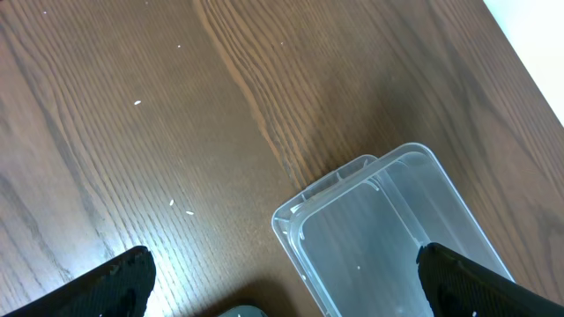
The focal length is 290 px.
Is the camera closer to the spot at pixel <319, 20> than to the spot at pixel <237, 217>? Answer yes or no. -> No
At what distance from the camera does the spot at pixel <149, 174> appear in cm? -> It's 29.5 cm away.
Distance, the spot at pixel <373, 287> to the spot at pixel <319, 20> in cm? -> About 31.6 cm.
Measured from the camera, is the spot at pixel <309, 252> farther than the spot at pixel <99, 287>? Answer yes or no. -> Yes
Roughly how far is the spot at pixel <149, 174> from the spot at pixel <99, 287> in the actual scene in cm? -> Roughly 24.6 cm in a straight line.
how far away is the spot at pixel <373, 198> from the camera in this shot
Measure in cm. -> 32.1 cm.
Depth of the spot at pixel <373, 287> from the viewer in cm? -> Roughly 30.8 cm from the viewpoint.
